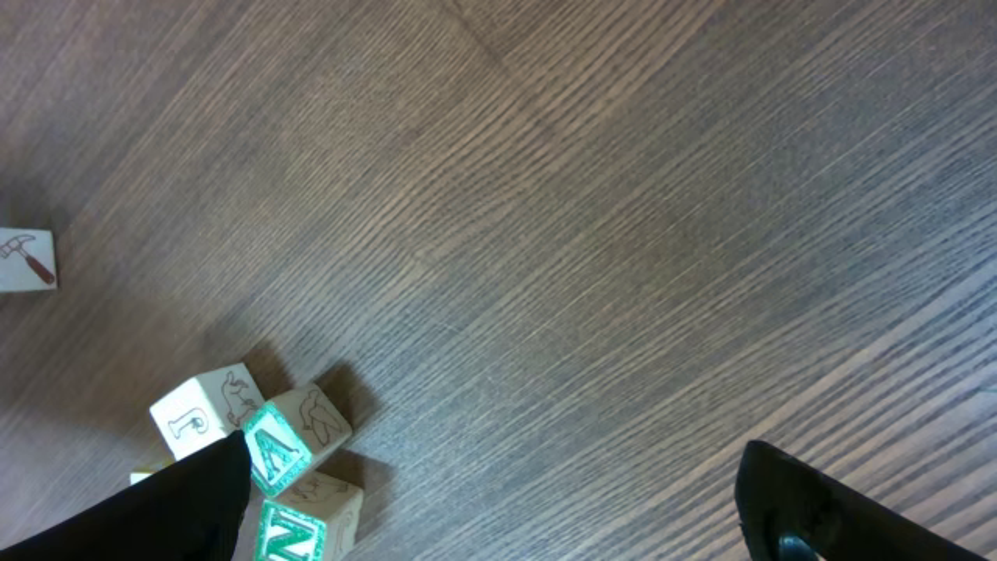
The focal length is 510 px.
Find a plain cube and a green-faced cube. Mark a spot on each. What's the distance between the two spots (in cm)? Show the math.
Plain cube: pixel (25, 243), depth ≈ 24.5 cm
Green-faced cube: pixel (299, 429), depth ≈ 19.6 cm
Difference in the image plane ≈ 17.2 cm
Depth difference = 24.5 - 19.6 = 4.9 cm
Total distance = √(difference in the image plane² + depth difference²) = √(17.2² + 4.9²) = 17.9 cm
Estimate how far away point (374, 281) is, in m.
0.214
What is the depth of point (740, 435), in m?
0.182
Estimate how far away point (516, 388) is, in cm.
20.1
